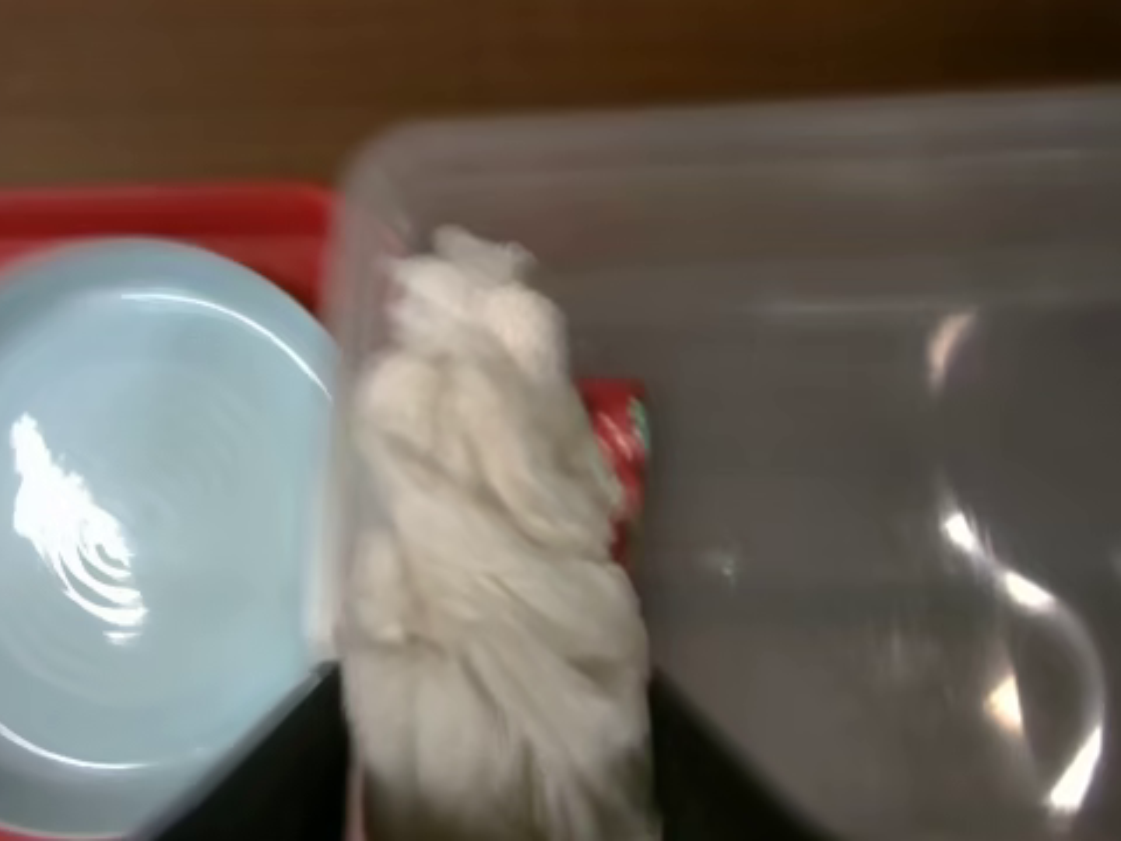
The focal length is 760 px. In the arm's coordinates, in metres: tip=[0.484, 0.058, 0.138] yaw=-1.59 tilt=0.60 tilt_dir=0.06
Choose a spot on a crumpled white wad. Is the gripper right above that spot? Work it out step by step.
Crumpled white wad: at (496, 582)
Where the gripper would land: (486, 696)
Gap right in the image ≈ 0.002 m
Gap up in the image ≈ 0.015 m
Image right, in the arm's axes = (cos(yaw), sin(yaw)) = (cos(-1.59), sin(-1.59)) = (-0.019, -1.000)
Image up, in the arm's axes = (-sin(yaw), cos(yaw)) = (1.000, -0.019)
Move = gap right × image right + gap up × image up = 0.002 × (-0.019, -1.000) + 0.015 × (1.000, -0.019) = (0.015, -0.002) m
Goal = tip + move = (0.484, 0.058) + (0.015, -0.002) = (0.499, 0.056) m
Distance to move = √(0.015² + (-0.002)²) = 0.015 m
Lined up (within 0.02 m)? 0.015 < 0.02, so yes
